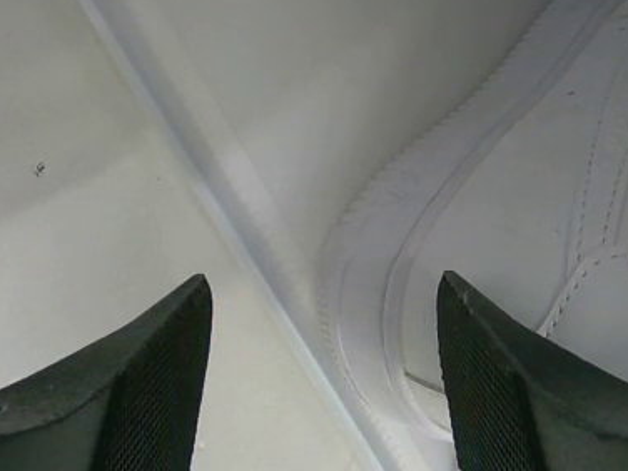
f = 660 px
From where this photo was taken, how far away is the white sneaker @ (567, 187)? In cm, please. Looks like 15.2 cm.
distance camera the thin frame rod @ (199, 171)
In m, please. About 0.189 m from the camera.
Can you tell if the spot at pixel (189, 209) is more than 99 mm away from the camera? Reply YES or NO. YES
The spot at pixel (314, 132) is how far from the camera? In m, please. The camera is 0.196 m from the spot at pixel (314, 132).
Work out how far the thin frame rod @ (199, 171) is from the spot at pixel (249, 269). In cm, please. Roughly 3.4 cm in a straight line.
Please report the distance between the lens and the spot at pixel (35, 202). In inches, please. Approximately 6.7 in.
